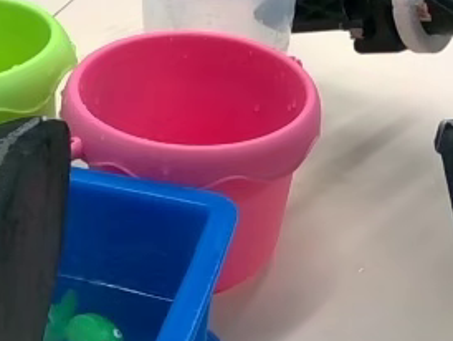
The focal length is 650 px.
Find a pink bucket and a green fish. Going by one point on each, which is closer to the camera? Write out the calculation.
Pink bucket: at (210, 111), depth ≈ 34.7 cm
Green fish: at (90, 335), depth ≈ 27.1 cm
Comparison: 27.1 < 34.7
Closer to the camera: green fish
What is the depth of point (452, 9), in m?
0.33
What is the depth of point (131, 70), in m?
0.33
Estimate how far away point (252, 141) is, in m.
0.27
